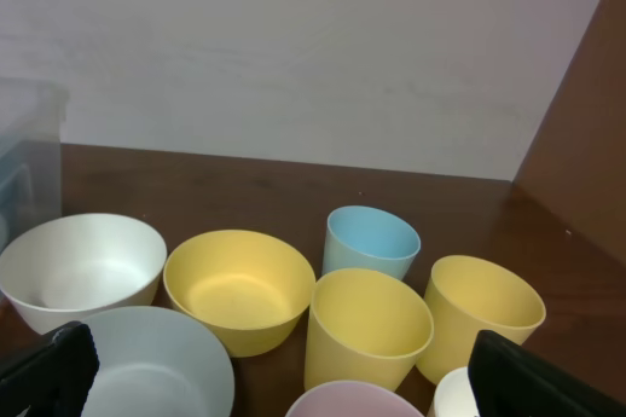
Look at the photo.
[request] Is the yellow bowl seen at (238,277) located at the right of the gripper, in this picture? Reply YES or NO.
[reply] NO
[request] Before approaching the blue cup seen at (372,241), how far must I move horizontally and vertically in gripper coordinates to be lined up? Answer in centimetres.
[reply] The alignment correction needed for the blue cup seen at (372,241) in the tool frame is 8.5 cm to the right and 9.6 cm down.
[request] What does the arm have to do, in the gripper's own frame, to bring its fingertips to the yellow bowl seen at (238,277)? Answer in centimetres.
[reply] Go 3.7 cm to the left, 13.3 cm down and 23.7 cm forward.
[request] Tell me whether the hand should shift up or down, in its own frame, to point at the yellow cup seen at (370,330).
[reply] In the tool frame, pointing straight at the yellow cup seen at (370,330) requires the gripper to move down.
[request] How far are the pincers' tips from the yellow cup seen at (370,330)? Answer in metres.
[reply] 0.206 m.
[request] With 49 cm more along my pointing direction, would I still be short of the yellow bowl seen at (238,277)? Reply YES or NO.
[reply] NO
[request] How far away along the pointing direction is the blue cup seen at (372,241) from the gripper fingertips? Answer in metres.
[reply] Close to 0.240 m.
